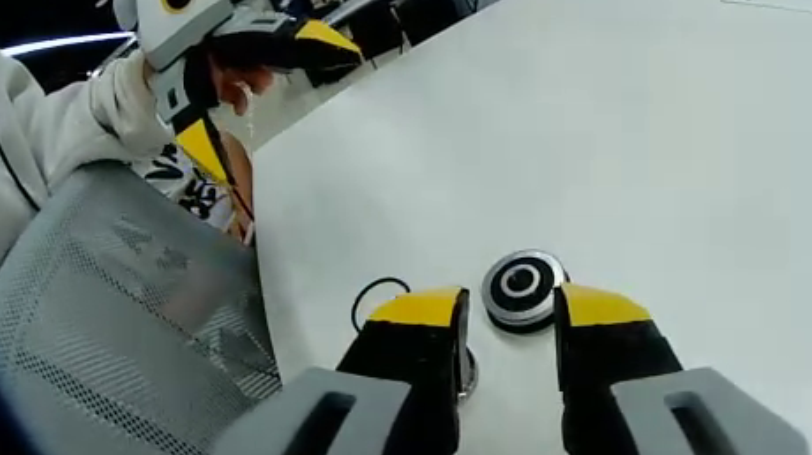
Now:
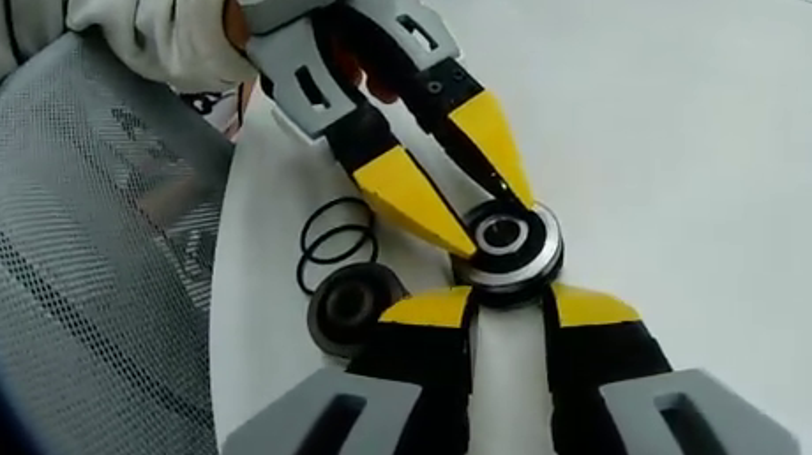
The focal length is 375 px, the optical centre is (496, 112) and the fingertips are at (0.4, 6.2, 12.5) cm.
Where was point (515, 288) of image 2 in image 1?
[531, 321]
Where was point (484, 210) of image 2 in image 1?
[504, 263]
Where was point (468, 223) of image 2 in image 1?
[493, 275]
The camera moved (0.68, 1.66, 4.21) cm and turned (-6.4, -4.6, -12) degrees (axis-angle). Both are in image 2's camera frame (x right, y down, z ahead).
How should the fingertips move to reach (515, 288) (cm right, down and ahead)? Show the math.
In image 1: (531, 321)
Lens distortion: too large to triangulate
Estimated depth ~ 11.6 cm
Right of the camera ~ 0.6 cm
Down from the camera ~ 5.9 cm
From the fingertips = (right, down, depth) - fingertips = (0.6, 5.9, 11.6) - (0.4, 6.2, 12.5) = (0.2, -0.3, -0.9) cm
Between the fingers? yes
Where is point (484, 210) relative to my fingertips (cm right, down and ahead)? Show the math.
In image 1: (504, 263)
Lens distortion: too large to triangulate
Estimated depth ~ 13.7 cm
Right of the camera = (x - centre x) * depth / focal length = (484 - 496) * 13.7 / 375 = -0.4 cm
Down from the camera = (y - centre y) * depth / focal length = (210 - 112) * 13.7 / 375 = 3.6 cm
From the fingertips = (right, down, depth) - fingertips = (-0.4, 3.6, 13.7) - (0.4, 6.2, 12.5) = (-0.8, -2.6, 1.2) cm
Between the fingers? no
